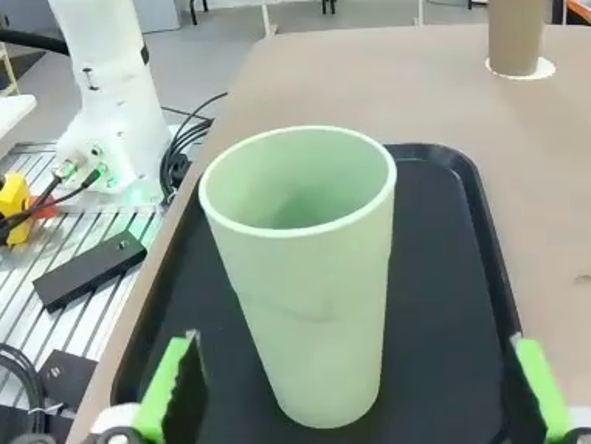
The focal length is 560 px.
What distance is the surface at (374,274) from the camera at (cm)? Number only.
=> 24.4
What distance is the surface at (582,345) from the camera at (cm)? Number only.
=> 33.6
What distance is the surface at (512,274) from the camera at (cm)? Number only.
=> 40.1
What distance is the surface at (213,419) from the camera at (cm)? Number only.
=> 32.9
